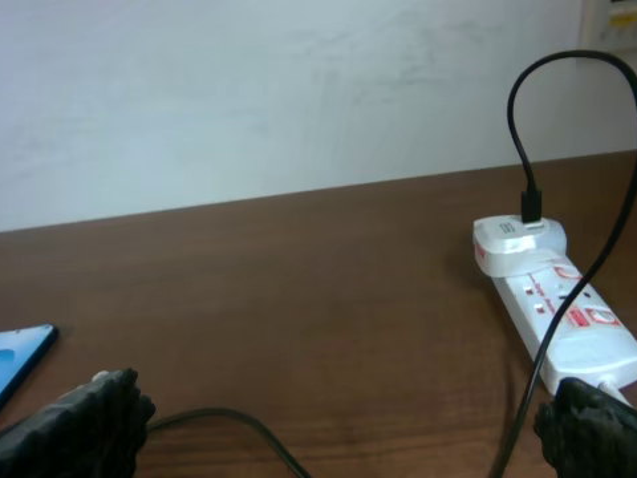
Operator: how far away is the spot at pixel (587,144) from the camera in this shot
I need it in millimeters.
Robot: 586 mm
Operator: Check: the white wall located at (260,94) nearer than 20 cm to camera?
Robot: no
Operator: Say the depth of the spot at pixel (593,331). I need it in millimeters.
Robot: 282 mm
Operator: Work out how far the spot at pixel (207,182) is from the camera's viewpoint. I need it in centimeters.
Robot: 63.3 cm
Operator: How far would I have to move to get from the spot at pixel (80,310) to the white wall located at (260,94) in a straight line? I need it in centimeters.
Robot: 33.0 cm
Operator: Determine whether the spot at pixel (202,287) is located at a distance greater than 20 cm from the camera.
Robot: yes
